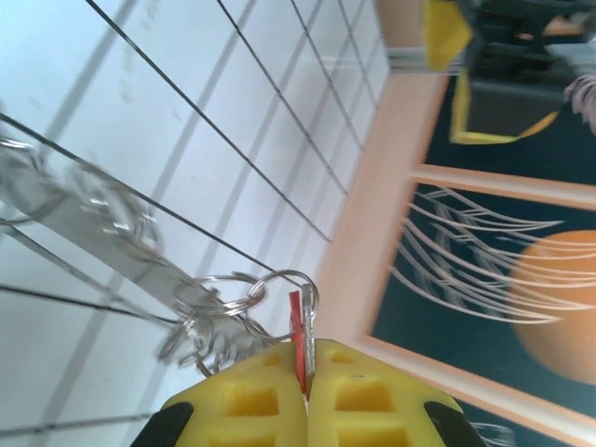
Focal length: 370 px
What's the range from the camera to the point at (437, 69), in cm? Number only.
32.4
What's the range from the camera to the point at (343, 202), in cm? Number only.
71.5
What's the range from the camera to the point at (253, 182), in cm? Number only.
45.5
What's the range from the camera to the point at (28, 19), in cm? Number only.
22.3
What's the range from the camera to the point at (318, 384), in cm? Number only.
6.9
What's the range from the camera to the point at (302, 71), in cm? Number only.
49.6
